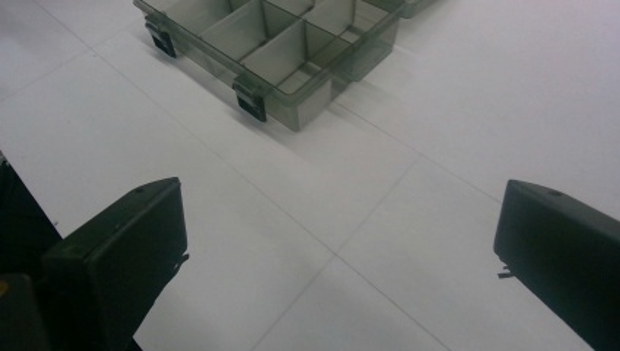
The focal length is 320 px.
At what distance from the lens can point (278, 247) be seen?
0.638ft

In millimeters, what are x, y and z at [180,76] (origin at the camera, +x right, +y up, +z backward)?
(-112, 86, -275)

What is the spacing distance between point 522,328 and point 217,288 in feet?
0.549

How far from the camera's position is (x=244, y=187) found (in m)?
0.217

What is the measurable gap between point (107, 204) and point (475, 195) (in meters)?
0.246

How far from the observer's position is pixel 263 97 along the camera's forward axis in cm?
22.0

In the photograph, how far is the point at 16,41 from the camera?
0.314m

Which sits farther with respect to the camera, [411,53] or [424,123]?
[411,53]

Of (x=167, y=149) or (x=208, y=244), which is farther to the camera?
(x=167, y=149)

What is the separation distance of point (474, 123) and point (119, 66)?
1.002 feet

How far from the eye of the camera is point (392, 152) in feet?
0.732

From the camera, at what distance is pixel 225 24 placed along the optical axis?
0.246 meters

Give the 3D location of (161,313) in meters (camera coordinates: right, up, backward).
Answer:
(-0.084, -0.079, -0.180)

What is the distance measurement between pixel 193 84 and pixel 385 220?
0.194m

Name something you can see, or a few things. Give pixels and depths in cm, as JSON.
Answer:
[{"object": "box", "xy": [293, 44], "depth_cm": 24.4}]

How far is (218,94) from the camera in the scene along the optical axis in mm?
262

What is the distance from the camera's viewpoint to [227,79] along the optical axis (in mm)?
253

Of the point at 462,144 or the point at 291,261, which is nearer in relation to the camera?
the point at 291,261
